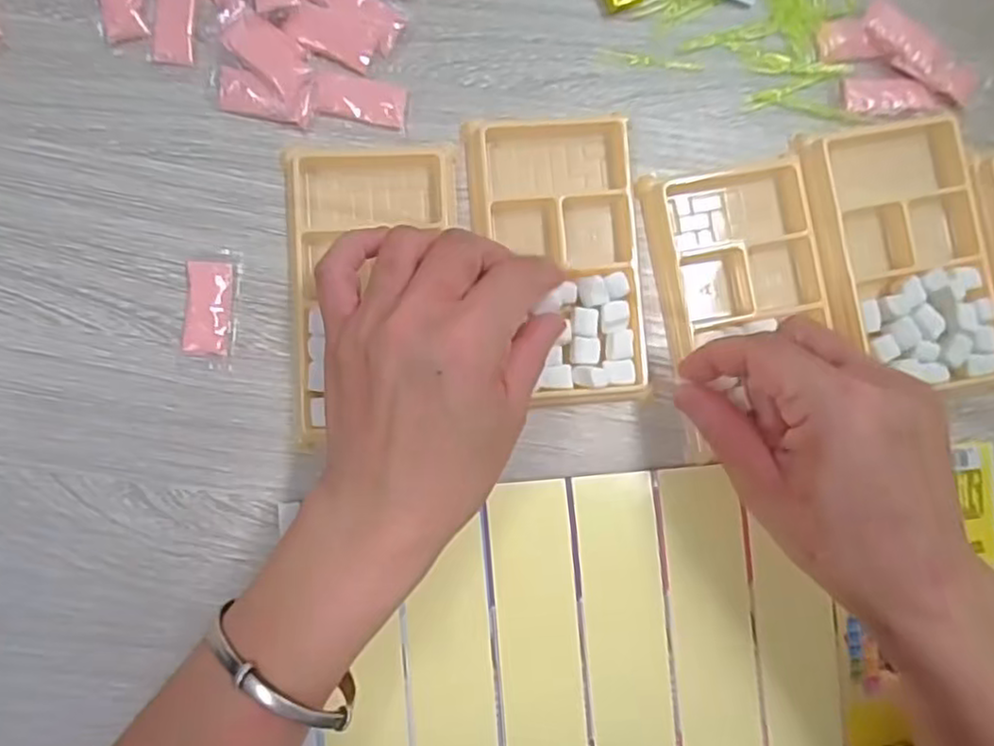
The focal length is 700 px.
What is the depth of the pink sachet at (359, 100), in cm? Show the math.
Edge pixels: (311, 89), (406, 110)
Physical span ~ 4.5 cm
Span in pixels = sqrt((406 - 311)**2 + (110 - 89)**2) = 97 px
Distance from the camera = focal length * physical span / span in pixels = 700 * 4.5 / 97 = 32.5 cm
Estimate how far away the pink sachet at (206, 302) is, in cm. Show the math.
Edge pixels: (220, 250), (213, 369)
Physical span ~ 5.4 cm
Span in pixels = sqrt((220 - 213)**2 + (369 - 250)**2) = 119 px
Distance from the camera = focal length * physical span / span in pixels = 700 * 5.4 / 119 = 31.8 cm
